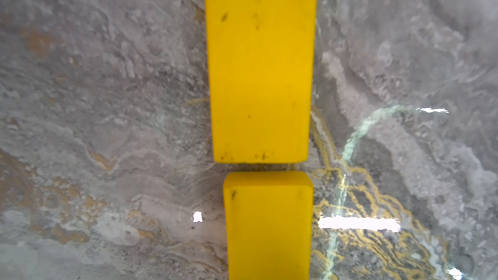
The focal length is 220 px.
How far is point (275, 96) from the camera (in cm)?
6.5
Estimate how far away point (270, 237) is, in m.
0.077
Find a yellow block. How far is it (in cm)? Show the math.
Position in the image: (259, 12)
Endpoints: (208, 70), (312, 70)
Apparent size = 312 - 208 = 104 px
Real size ≈ 2.9 cm
Distance from the camera = focal length * real size / apparent size = 220 * 2.9 / 104 = 6.1 cm
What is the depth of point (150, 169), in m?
0.085
